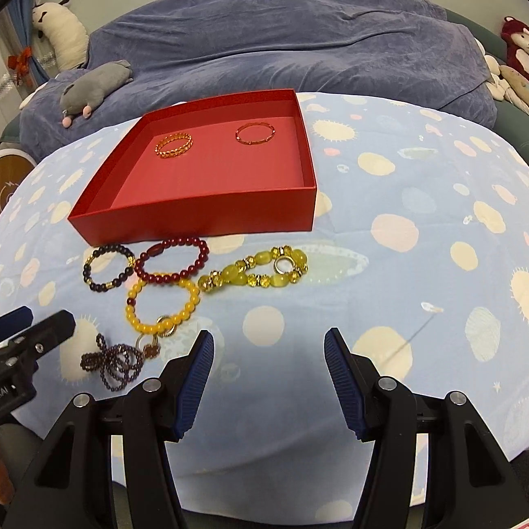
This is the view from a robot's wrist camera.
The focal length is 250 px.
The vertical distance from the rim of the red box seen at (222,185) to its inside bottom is 1.9in.
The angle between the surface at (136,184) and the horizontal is 2 deg.
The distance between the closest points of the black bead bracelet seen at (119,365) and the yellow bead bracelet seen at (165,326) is 0.5in.
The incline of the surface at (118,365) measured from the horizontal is 2 deg.
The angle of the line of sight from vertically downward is 33 deg.
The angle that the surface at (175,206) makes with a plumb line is 1 deg.
